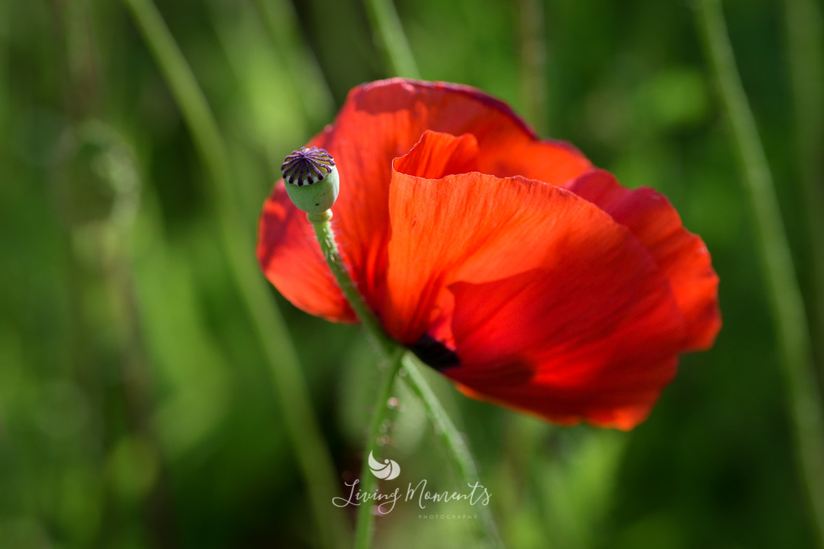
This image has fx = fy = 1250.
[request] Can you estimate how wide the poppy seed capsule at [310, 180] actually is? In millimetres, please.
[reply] 10mm.
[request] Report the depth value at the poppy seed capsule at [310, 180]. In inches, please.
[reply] 7.5in.
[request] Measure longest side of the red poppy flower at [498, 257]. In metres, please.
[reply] 0.081m.
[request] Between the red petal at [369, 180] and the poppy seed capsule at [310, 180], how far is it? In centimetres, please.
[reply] 4.0cm.
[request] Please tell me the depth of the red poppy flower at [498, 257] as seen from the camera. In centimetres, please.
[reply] 21.2cm.
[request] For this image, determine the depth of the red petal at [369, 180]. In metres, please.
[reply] 0.230m.
